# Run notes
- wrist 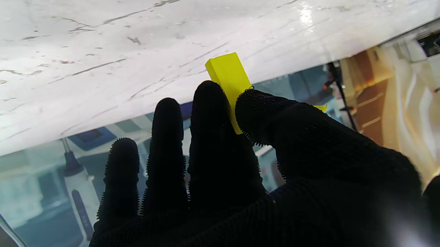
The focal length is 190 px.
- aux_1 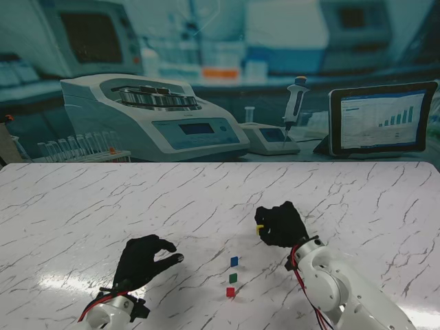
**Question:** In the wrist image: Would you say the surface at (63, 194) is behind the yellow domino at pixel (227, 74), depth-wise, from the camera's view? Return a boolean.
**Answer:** True

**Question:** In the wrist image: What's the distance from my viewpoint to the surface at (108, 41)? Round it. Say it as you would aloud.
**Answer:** Eleven centimetres

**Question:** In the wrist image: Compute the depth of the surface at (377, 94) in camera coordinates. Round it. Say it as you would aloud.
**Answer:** One hundred twenty-six centimetres

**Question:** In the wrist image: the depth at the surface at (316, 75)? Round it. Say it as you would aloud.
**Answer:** Ninety-two centimetres

